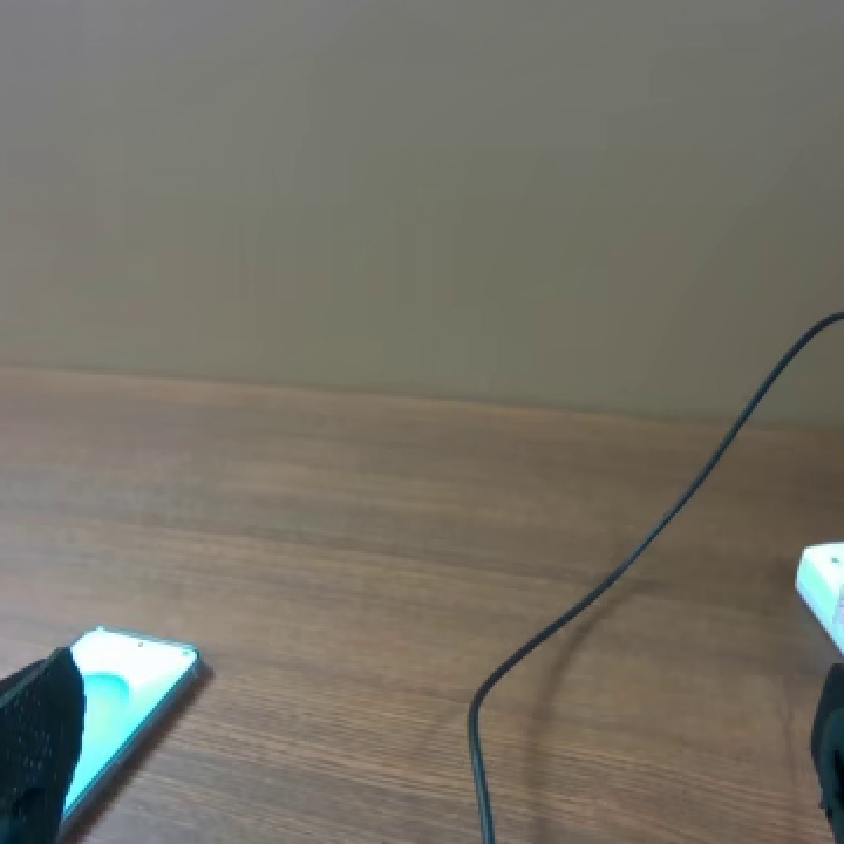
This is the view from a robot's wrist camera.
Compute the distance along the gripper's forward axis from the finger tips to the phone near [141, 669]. 7.7 in
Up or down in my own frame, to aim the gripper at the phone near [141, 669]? Down
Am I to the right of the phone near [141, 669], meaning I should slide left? Yes
